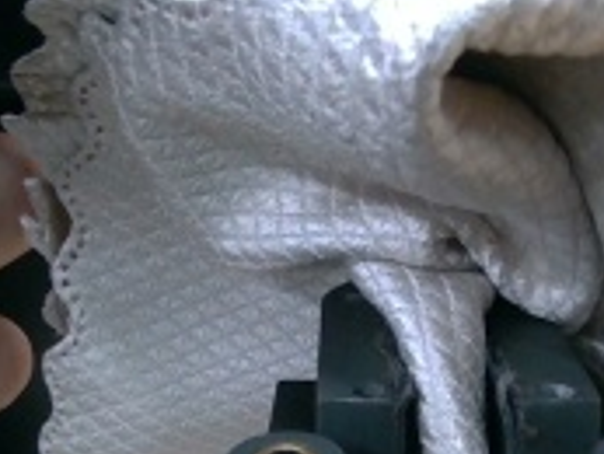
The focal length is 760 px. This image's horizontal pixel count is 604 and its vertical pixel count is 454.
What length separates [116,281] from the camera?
0.10 m

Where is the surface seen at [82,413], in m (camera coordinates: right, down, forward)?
(-0.030, 0.026, 0.107)

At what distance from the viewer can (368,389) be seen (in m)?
0.08

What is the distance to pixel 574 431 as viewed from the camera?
7.3cm

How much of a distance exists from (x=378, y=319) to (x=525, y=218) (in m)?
0.02

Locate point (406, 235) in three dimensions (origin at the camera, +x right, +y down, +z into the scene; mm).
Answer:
(13, 1, 90)

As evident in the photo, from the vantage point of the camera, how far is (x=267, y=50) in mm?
83

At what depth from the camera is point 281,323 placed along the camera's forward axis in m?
0.10

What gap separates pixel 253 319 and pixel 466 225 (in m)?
0.03

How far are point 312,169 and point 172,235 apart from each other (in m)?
0.02

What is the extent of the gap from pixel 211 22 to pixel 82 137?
22 millimetres

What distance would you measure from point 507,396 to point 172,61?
0.05 metres

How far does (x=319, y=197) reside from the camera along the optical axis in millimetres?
92

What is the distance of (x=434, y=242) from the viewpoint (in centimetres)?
9.0

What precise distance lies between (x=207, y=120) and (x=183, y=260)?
0.02 meters

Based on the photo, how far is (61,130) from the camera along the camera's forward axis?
9.4 centimetres

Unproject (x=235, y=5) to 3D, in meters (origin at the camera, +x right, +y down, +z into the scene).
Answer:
(-0.007, -0.023, 0.083)

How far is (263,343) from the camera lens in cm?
9.8
